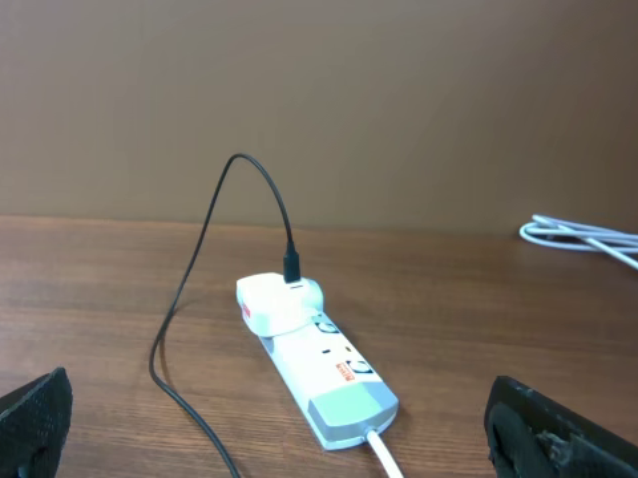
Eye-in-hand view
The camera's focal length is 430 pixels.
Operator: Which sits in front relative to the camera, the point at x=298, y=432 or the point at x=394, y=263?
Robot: That would be the point at x=298, y=432.
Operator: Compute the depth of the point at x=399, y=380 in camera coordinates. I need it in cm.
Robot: Around 36.2 centimetres.
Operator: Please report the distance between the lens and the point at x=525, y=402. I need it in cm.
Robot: That's 8.5 centimetres.
